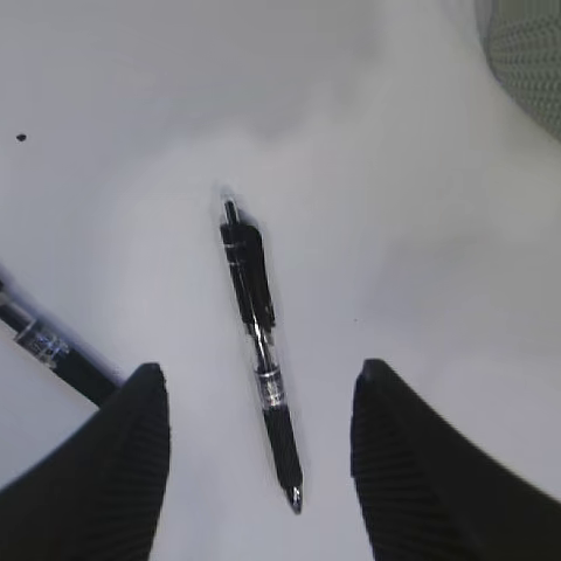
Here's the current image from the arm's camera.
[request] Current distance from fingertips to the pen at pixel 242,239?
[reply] about 119mm
